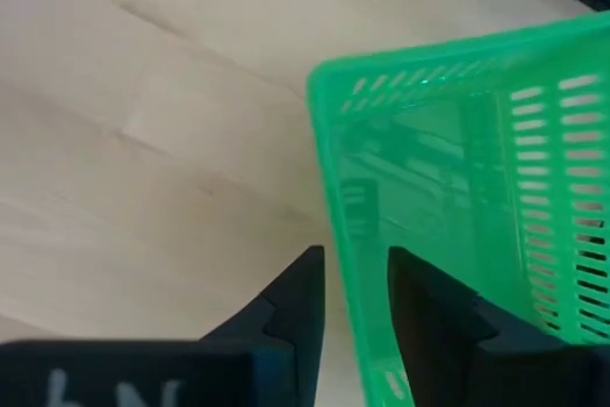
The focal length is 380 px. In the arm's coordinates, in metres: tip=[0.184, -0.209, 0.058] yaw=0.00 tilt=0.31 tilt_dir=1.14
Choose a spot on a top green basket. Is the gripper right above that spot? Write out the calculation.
Top green basket: at (480, 129)
Spot straight below the gripper: (315, 232)
Offset right in the picture ≈ 0.080 m
Offset up in the picture ≈ 0.050 m
Picture right, in the arm's axes = (cos(yaw), sin(yaw)) = (cos(0.00), sin(0.00)) = (1.000, 0.000)
Picture up, in the arm's axes = (-sin(yaw), cos(yaw)) = (0.000, 1.000)
Move = offset right × picture right + offset up × picture up = 0.080 × (1.000, 0.000) + 0.050 × (0.000, 1.000) = (0.080, 0.050) m
New position = tip + move = (0.184, -0.209) + (0.080, 0.050) = (0.264, -0.159) m
Distance to move = √(0.080² + 0.050²) = 0.094 m
Lined up (within 0.02 m)? 0.094 ≥ 0.02, so no
